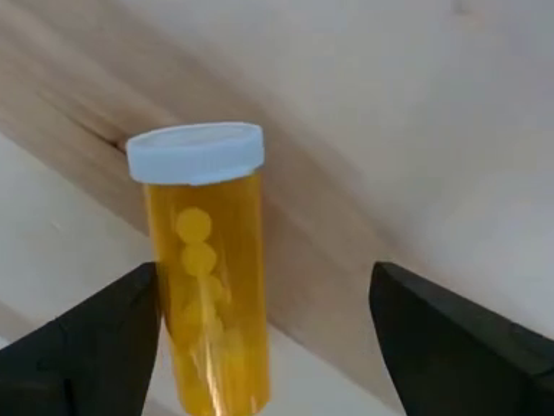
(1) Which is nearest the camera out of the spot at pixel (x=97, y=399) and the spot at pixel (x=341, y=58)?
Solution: the spot at pixel (x=97, y=399)
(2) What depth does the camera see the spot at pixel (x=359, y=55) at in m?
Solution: ~0.107 metres
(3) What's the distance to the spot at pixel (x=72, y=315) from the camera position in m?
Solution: ~0.072 metres
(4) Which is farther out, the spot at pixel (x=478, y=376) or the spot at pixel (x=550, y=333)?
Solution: the spot at pixel (x=550, y=333)
